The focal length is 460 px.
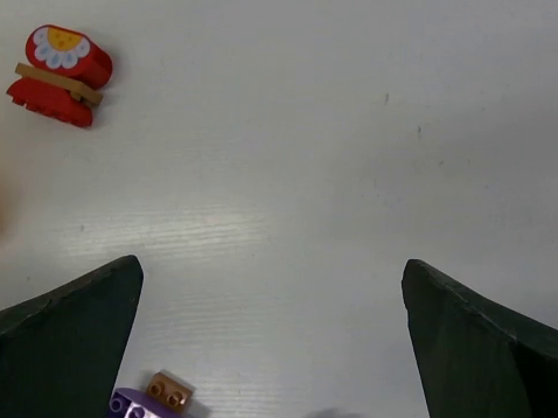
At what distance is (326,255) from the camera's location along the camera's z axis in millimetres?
351

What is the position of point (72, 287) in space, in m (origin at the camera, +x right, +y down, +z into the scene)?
(-0.052, 0.020, 0.115)

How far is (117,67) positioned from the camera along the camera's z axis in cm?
40.1

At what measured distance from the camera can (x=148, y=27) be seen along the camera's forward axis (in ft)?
1.316

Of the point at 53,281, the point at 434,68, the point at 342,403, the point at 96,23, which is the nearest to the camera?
the point at 342,403

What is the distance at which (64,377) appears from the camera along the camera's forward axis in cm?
10.2

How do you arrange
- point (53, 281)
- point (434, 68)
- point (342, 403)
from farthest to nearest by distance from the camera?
1. point (53, 281)
2. point (434, 68)
3. point (342, 403)

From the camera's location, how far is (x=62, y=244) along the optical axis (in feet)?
1.271

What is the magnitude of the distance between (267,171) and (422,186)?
0.120 meters

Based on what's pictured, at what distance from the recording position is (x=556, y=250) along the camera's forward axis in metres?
0.325

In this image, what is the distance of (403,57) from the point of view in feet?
1.187

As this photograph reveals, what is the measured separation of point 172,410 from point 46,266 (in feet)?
0.528

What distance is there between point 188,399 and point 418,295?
0.275 m

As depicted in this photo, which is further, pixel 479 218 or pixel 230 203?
pixel 230 203

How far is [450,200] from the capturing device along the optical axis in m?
0.342

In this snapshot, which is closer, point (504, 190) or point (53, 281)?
point (504, 190)

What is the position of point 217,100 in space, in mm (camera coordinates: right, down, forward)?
(-51, -90, 382)

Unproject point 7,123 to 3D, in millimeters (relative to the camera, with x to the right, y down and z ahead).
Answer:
(-243, -77, 411)

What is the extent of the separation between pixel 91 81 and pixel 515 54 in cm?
34.1

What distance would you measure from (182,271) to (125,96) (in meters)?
0.160

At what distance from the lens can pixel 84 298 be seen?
11.1 cm

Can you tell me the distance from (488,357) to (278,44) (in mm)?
340

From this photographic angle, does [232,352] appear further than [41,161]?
No
